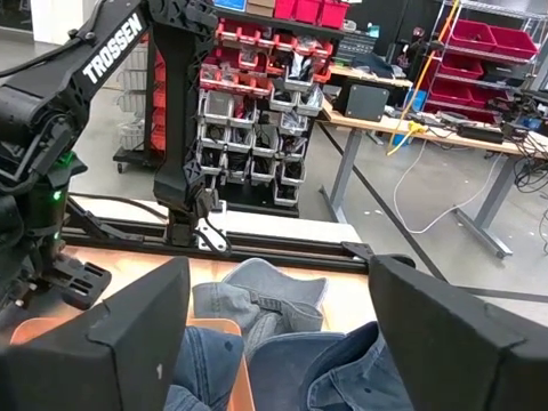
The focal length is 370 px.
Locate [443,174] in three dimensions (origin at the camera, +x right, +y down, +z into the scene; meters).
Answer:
(1.781, -0.330, 4.050)

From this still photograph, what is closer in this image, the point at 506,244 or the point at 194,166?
the point at 194,166

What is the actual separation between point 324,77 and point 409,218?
140.4 centimetres

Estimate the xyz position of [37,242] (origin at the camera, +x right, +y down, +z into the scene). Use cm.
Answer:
(-23.5, 3.7, 34.3)

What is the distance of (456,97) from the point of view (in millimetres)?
4585

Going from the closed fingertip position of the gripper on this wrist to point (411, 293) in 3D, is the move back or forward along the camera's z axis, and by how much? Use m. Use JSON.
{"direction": "back", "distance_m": 0.025}

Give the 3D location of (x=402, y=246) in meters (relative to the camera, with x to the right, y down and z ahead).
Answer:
(0.872, 0.279, 2.599)

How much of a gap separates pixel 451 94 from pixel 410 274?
518.2 cm

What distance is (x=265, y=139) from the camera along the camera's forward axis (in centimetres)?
232.8

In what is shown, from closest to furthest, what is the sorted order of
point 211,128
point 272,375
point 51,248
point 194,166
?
point 51,248, point 272,375, point 194,166, point 211,128

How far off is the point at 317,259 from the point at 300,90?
1594 mm

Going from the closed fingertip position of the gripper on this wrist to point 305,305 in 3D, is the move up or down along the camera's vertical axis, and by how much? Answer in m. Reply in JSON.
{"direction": "down", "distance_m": 0.129}

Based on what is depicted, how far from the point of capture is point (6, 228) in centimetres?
29.4

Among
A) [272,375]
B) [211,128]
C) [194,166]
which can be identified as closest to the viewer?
[272,375]

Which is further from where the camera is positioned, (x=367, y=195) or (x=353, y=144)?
(x=367, y=195)

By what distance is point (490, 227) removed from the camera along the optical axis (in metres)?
3.13

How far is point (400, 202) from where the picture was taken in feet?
10.54

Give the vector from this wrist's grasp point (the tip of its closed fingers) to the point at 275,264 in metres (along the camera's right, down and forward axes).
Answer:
(0.001, 0.090, 0.574)

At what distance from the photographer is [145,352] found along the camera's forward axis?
0.228 feet

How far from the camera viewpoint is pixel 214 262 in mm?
656

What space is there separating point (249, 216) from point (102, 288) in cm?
44.6

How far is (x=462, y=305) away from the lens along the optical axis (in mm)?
75

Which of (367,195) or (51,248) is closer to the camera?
(51,248)

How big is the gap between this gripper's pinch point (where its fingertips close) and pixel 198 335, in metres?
0.33

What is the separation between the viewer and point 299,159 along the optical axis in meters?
2.33

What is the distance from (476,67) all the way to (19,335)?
17.401ft

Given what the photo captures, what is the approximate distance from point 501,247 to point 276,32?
213.5cm
